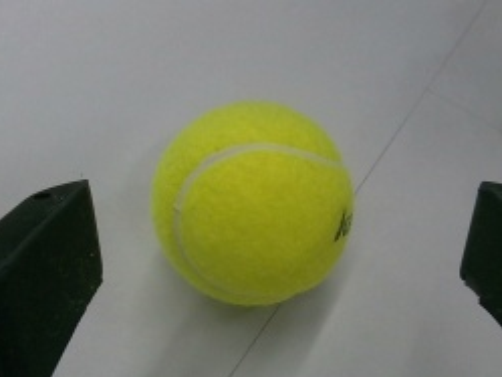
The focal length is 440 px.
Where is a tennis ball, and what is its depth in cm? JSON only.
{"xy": [253, 184], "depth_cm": 11.7}
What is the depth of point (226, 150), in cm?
12.1
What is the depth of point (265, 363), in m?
0.156
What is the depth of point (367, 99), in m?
0.232
